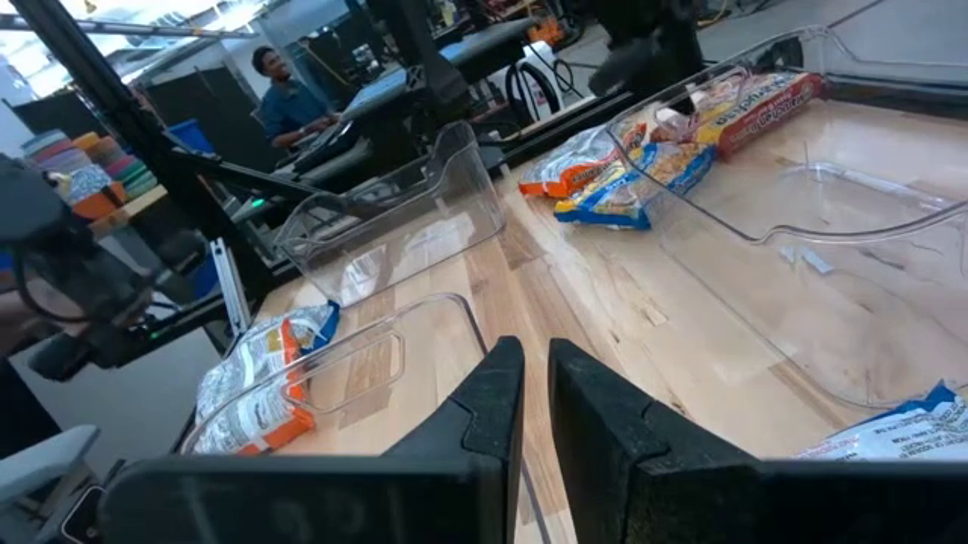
The hand-frame displacement from the fingertips to the blue packet at 908,431 is 11 cm to the right, 4 cm down and 2 cm forward.
